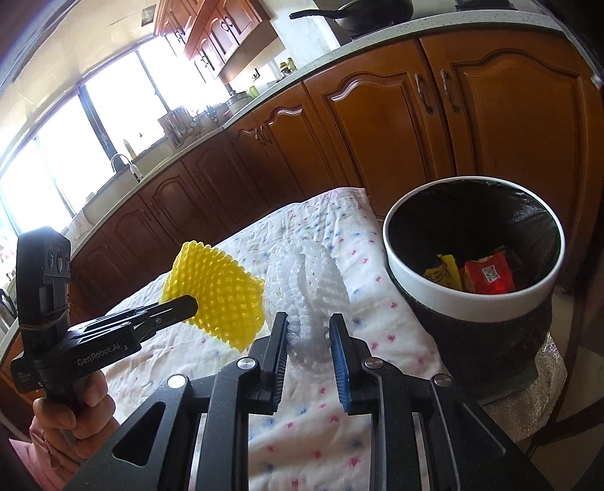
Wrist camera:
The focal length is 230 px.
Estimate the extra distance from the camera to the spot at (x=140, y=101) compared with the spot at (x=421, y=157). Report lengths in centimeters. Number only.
75.4
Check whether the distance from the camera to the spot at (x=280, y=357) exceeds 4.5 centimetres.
Yes.
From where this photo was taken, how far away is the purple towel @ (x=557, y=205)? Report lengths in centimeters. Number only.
Not visible.
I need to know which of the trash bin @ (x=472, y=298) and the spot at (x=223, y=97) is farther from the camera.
spot at (x=223, y=97)
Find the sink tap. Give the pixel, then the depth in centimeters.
(x=135, y=170), 136.7 centimetres
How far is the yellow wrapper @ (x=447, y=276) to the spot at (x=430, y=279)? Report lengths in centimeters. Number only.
2.2
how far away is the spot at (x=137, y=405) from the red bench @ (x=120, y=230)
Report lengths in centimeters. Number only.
Red bench not found.
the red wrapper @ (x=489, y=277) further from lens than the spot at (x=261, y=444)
Yes.
